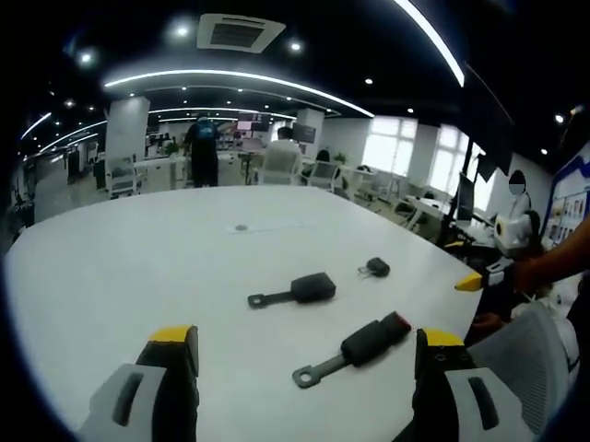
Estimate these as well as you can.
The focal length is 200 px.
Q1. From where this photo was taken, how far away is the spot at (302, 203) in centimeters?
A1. roughly 88.5 cm

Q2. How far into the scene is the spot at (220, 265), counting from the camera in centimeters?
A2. roughly 38.1 cm

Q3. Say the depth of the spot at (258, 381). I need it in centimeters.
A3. roughly 18.4 cm

